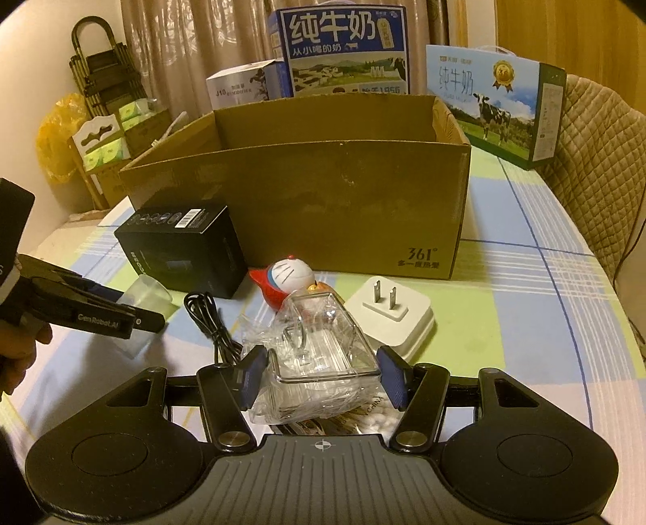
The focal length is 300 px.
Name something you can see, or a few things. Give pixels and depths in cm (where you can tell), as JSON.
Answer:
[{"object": "cardboard box", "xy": [323, 210], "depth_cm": 23.9}, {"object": "clear packet", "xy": [319, 364]}]

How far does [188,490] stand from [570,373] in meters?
0.256

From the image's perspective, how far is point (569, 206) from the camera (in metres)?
0.550

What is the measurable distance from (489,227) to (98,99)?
202.1 centimetres

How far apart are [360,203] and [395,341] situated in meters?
0.106

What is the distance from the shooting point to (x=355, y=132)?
14.99 inches

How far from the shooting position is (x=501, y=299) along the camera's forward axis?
236mm

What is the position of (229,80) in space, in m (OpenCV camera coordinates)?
(-0.173, -0.370, 0.456)

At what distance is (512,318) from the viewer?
0.719 feet

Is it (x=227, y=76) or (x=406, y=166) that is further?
(x=227, y=76)

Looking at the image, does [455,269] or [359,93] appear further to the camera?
[359,93]

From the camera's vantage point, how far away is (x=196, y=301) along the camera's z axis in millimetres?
247

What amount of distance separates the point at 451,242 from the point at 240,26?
167.7 centimetres

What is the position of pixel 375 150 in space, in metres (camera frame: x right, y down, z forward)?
(0.037, -0.089, 0.193)

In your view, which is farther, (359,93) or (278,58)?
(278,58)

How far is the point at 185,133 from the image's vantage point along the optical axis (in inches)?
13.54

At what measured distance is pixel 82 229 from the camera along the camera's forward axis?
111.4 centimetres

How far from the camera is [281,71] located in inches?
16.29
